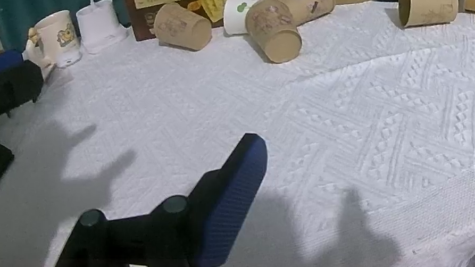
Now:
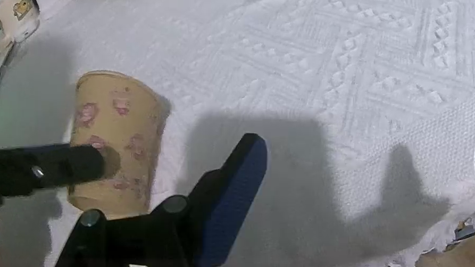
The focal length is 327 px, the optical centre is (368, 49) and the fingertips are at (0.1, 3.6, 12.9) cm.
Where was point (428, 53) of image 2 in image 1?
[451, 131]
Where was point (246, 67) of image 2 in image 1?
[308, 132]
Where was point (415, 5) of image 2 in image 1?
[440, 93]
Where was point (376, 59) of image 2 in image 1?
[412, 133]
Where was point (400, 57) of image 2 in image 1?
[430, 133]
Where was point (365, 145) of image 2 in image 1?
[405, 194]
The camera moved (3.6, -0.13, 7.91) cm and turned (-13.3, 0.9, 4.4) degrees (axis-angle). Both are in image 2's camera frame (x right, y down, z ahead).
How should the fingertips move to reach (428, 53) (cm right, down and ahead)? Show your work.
In image 1: (451, 131)
Lens distortion: too large to triangulate
Depth ≈ 24.8 cm
Right of the camera = (x - centre x) * depth / focal length = (428 - 368) * 24.8 / 327 = 4.6 cm
Down from the camera = (y - centre y) * depth / focal length = (53 - 49) * 24.8 / 327 = 0.3 cm
Offset = (right, down, depth) - fingertips = (4.6, 0.3, 24.8) - (0.1, 3.6, 12.9) = (4.5, -3.3, 11.9) cm
Would the fingertips close on that exact spot? no
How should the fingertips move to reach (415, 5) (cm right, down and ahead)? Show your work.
In image 1: (440, 93)
Lens distortion: too large to triangulate
Depth ≈ 29.5 cm
Right of the camera = (x - centre x) * depth / focal length = (415 - 368) * 29.5 / 327 = 4.2 cm
Down from the camera = (y - centre y) * depth / focal length = (5 - 49) * 29.5 / 327 = -4.0 cm
Offset = (right, down, depth) - fingertips = (4.2, -4.0, 29.5) - (0.1, 3.6, 12.9) = (4.1, -7.6, 16.6) cm
Would the fingertips close on that exact spot? no
